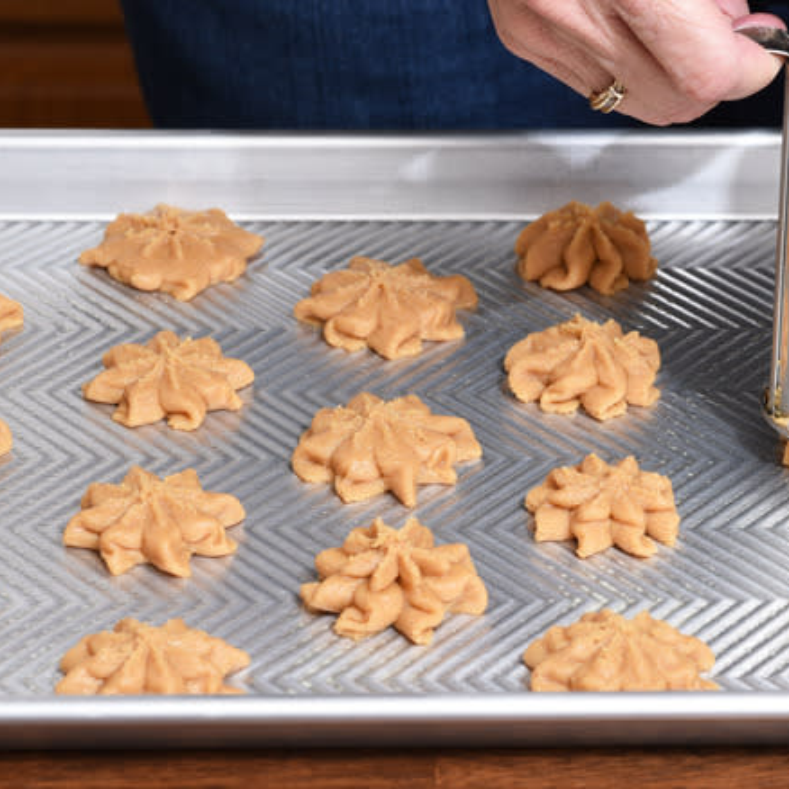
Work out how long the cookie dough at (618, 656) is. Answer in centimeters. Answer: Approximately 5.2 cm
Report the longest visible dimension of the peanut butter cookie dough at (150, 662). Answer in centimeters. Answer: Approximately 5.1 cm
